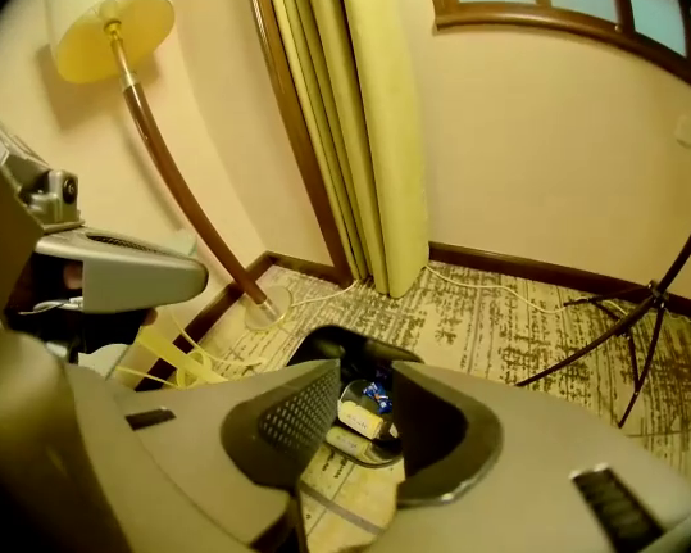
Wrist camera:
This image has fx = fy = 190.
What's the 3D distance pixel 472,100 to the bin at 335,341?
79.1 cm.
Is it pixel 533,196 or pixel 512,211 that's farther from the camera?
Pixel 512,211.
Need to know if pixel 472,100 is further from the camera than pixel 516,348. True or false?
False.
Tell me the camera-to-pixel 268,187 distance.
74.8 cm.
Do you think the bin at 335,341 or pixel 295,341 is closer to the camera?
The bin at 335,341.
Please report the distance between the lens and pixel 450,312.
68.2 cm.
